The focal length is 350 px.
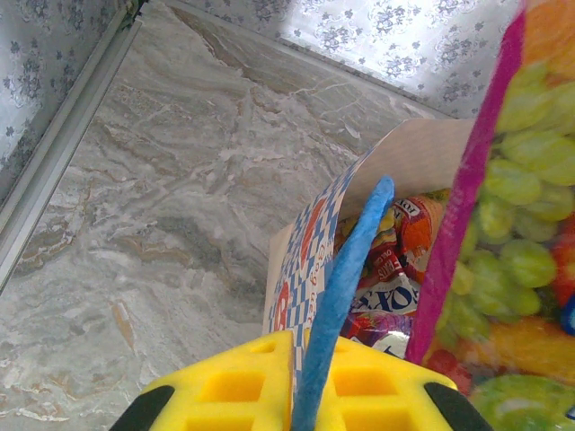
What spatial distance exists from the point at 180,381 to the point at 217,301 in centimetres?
34.1

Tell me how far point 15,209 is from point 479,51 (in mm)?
652

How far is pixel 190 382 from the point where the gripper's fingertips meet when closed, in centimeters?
3.5

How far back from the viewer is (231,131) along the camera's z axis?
1.556 feet

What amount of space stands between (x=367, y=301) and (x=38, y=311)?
1.029 feet

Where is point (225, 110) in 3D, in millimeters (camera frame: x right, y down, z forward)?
(-92, -144, 482)

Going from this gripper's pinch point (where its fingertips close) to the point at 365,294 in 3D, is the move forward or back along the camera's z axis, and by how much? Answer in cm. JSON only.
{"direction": "forward", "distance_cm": 23.0}

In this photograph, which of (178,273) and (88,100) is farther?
(88,100)

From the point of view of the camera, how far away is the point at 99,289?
360 mm

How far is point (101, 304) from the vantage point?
356mm

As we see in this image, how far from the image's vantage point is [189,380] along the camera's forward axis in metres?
0.065

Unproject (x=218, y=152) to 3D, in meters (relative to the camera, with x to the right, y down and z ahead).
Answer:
(-0.095, -0.083, 0.457)

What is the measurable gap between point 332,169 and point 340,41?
0.218 meters

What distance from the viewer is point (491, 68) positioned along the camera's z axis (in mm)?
554

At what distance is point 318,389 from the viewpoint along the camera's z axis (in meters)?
0.058

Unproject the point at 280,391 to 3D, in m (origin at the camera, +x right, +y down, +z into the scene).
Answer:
(-0.002, 0.031, 0.061)

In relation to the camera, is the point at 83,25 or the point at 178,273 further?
the point at 83,25

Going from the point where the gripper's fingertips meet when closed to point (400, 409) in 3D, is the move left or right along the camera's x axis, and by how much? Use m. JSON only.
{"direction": "right", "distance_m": 0.016}

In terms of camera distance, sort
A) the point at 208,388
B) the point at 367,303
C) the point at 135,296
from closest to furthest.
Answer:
the point at 208,388, the point at 367,303, the point at 135,296

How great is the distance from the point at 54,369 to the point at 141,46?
403mm

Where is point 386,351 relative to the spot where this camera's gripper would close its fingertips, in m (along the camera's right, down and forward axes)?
(0.064, 0.059, 0.150)

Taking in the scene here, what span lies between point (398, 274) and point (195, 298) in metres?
0.221

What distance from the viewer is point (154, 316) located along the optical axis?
0.368 m

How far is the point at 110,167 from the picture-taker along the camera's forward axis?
406 mm

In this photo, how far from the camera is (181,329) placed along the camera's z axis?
1.221 ft

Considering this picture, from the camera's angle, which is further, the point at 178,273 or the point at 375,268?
the point at 178,273

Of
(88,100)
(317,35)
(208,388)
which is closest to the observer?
(208,388)
